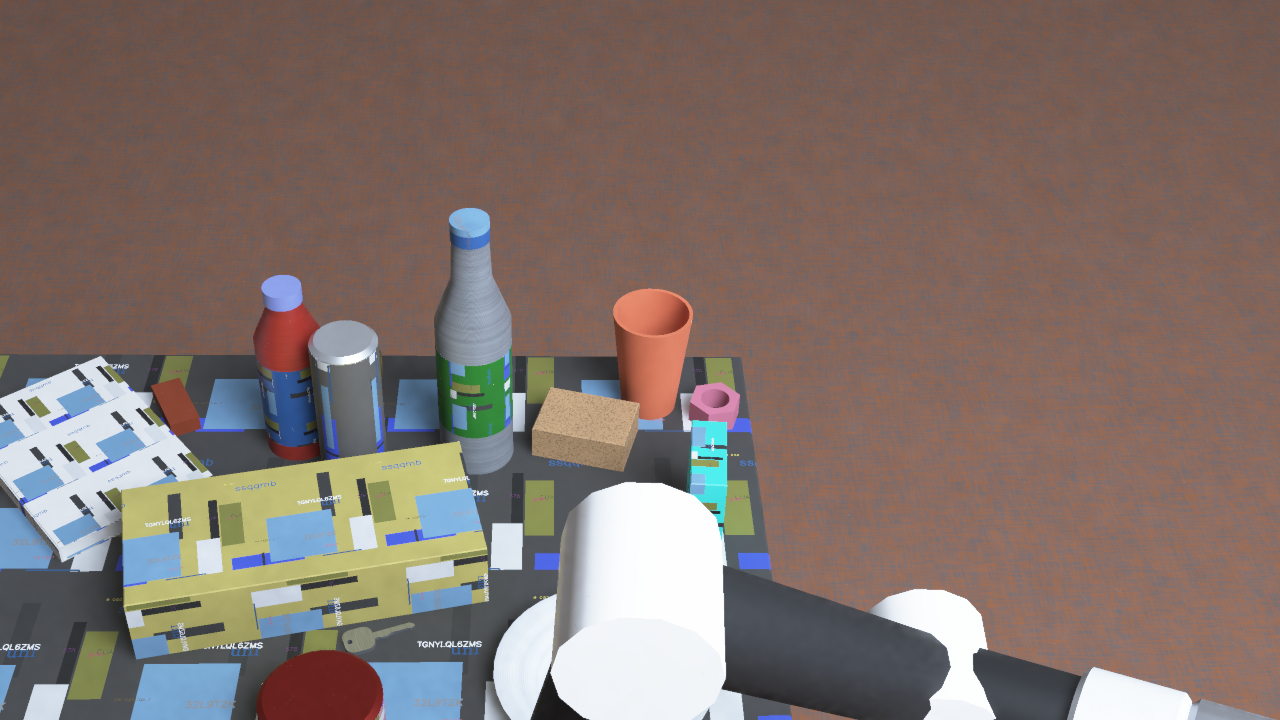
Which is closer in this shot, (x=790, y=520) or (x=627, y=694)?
(x=627, y=694)

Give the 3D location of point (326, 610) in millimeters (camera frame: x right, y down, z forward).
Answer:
(-228, 182, 1180)

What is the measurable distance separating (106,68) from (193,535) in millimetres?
2074

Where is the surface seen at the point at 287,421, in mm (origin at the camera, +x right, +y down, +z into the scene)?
(-282, 49, 1302)

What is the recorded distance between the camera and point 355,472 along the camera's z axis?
123.8cm

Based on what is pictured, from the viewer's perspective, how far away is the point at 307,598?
3.829 ft

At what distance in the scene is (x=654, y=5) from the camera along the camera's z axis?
3.31 m

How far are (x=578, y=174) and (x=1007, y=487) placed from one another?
97.2 cm

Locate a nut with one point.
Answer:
[714,399]

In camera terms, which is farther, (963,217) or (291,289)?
(963,217)

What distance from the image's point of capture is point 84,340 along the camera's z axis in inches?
94.83

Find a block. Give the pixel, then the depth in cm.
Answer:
(176,406), 135.4 cm

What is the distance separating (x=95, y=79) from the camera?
9.820 feet

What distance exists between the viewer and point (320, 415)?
1267 millimetres

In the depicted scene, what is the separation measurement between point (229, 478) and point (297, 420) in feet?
0.30

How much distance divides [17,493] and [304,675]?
318 millimetres

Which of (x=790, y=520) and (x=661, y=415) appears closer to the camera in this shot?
(x=661, y=415)

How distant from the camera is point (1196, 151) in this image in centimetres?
294.6

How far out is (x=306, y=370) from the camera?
1275mm
